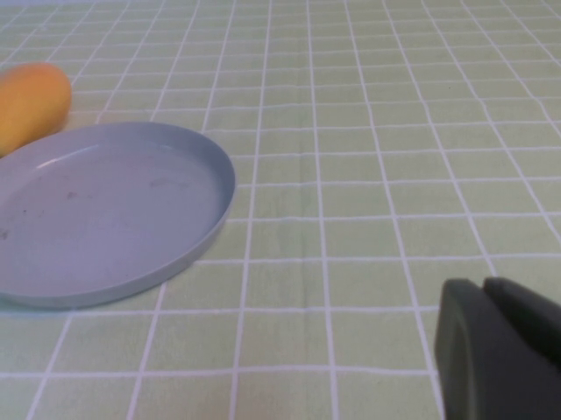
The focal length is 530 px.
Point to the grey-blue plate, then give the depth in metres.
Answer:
[105,219], 0.367 metres

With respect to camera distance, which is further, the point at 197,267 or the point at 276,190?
the point at 276,190

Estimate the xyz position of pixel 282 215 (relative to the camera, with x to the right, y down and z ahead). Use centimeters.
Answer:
(0.3, -0.4, 36.6)

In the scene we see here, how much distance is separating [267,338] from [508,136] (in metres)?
0.268

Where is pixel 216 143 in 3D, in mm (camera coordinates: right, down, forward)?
(-48, -59, 404)

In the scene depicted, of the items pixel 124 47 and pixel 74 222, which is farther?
pixel 124 47

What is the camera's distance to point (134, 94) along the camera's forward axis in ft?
1.699

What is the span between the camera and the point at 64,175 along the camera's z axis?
0.407 m

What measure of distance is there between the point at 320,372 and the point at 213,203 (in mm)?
150

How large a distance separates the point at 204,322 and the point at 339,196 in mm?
139

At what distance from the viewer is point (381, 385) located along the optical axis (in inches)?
10.48

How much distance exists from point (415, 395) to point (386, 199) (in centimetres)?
15.1

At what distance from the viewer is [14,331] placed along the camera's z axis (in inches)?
11.85

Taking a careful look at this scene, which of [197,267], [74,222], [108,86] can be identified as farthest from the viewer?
[108,86]

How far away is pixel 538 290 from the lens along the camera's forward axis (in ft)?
1.010

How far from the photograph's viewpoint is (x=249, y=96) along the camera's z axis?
0.501 metres

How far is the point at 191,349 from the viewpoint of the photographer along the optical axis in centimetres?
28.7

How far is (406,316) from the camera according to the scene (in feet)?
0.975
